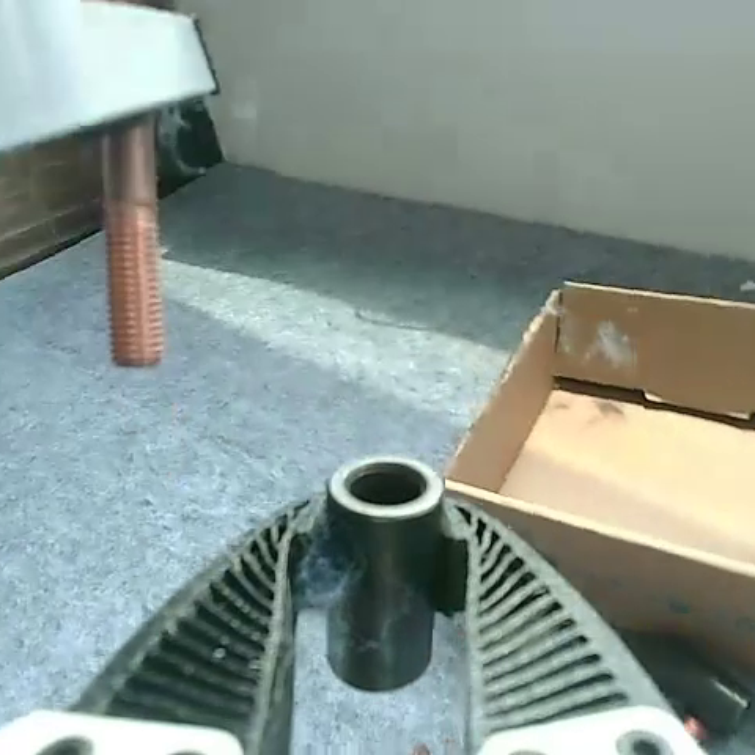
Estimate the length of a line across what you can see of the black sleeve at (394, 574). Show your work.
Physical span: about 3.9 cm
Opposite edges: (390, 456), (398, 687)
Span in the image = sqrt((398 - 390)^2 + (687 - 456)^2) = 231 px
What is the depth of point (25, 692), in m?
0.29
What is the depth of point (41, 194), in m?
0.63
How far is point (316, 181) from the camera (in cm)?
69.1
